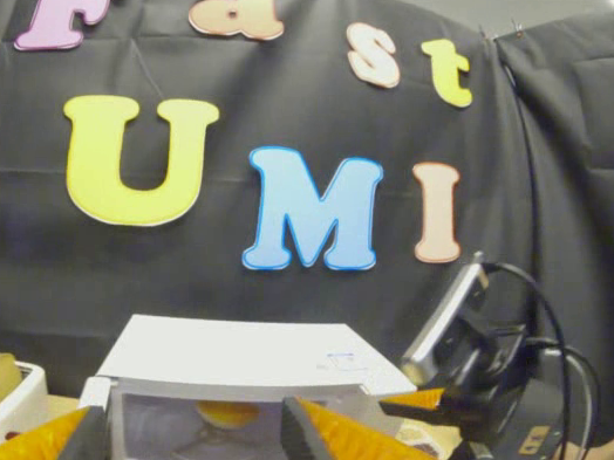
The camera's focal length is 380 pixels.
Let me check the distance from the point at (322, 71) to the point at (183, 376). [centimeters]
Looks like 89.1 cm.

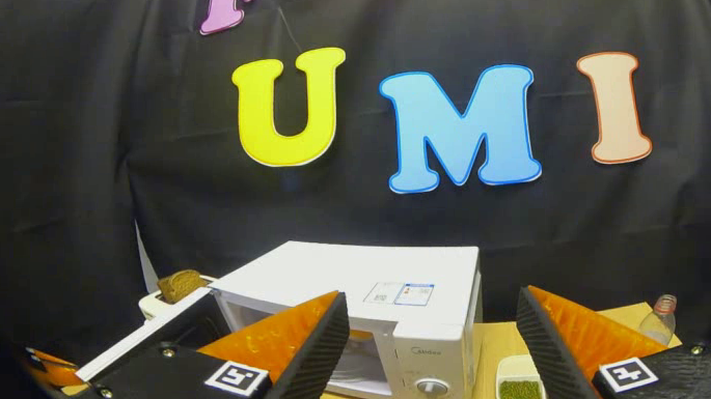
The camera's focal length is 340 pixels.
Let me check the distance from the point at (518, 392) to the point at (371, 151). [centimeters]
Looks like 60.4 cm.

